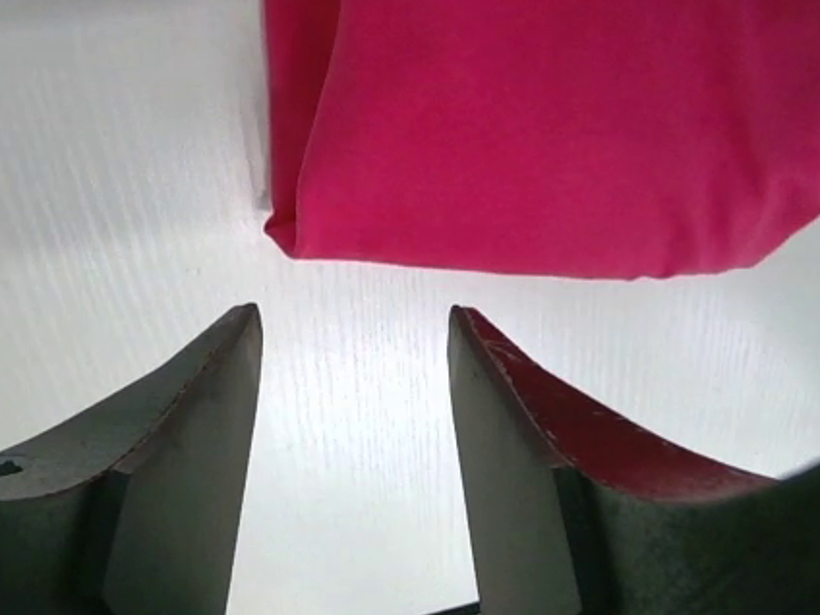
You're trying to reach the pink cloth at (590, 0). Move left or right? right
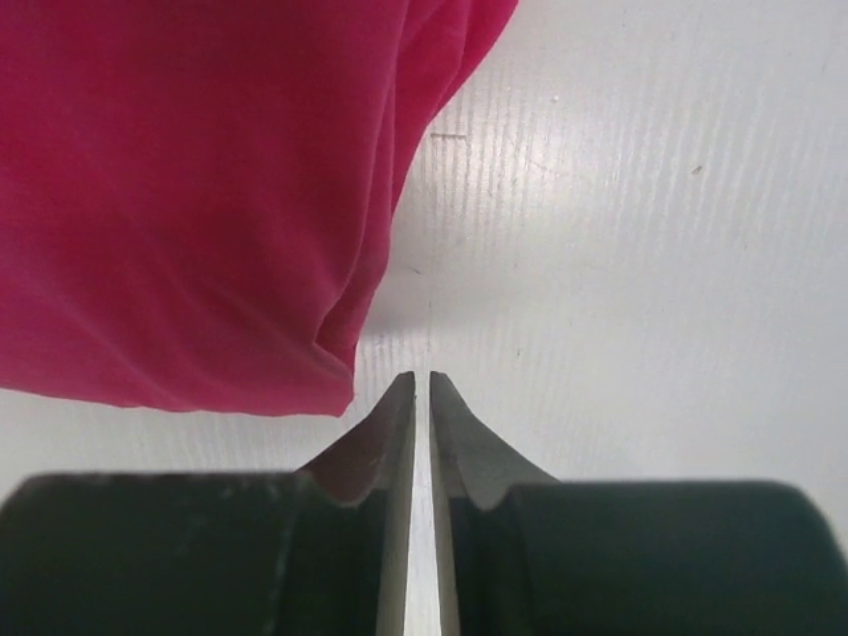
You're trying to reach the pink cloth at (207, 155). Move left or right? left
